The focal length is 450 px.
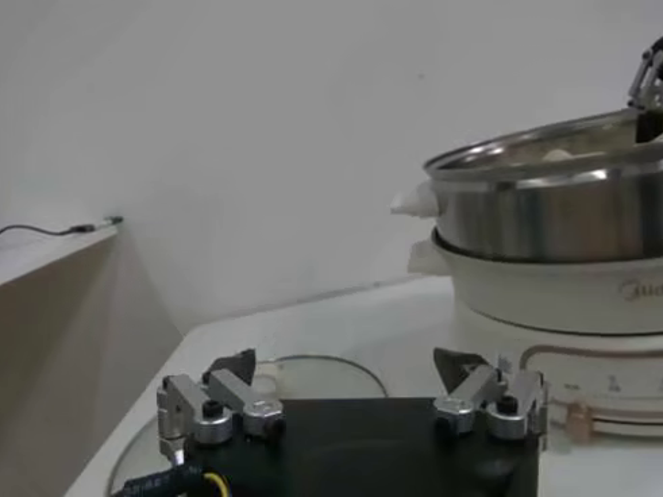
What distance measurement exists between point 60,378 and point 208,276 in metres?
0.376

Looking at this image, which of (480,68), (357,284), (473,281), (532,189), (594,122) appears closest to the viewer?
(532,189)

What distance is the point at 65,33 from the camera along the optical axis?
0.692 metres

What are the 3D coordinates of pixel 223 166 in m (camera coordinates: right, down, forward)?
(-0.181, -0.136, 0.740)

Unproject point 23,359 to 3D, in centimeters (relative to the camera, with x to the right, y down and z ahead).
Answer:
(-59.8, 21.6, 83.6)

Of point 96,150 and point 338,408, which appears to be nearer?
point 338,408

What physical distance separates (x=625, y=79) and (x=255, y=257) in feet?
2.133

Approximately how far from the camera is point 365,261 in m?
0.778

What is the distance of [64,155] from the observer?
2.429 feet

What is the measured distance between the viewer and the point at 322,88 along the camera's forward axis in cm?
70.7

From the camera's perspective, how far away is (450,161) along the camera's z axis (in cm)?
49.1

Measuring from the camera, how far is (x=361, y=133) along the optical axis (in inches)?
28.49

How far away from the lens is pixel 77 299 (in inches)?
31.63

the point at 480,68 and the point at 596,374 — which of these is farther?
the point at 480,68

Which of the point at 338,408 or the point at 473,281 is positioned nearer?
the point at 338,408

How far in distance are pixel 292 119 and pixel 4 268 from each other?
45.2 cm

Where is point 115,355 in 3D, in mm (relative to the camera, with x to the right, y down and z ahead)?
(-413, 205, 832)

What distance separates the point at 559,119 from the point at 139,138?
67.8 cm

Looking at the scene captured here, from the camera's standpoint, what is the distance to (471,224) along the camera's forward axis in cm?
36.3

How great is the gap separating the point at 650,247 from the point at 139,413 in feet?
1.785

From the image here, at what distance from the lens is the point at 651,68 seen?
43.0 centimetres

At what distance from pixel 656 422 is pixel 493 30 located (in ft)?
1.913

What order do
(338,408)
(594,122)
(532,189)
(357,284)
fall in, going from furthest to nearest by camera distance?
(357,284) → (594,122) → (532,189) → (338,408)
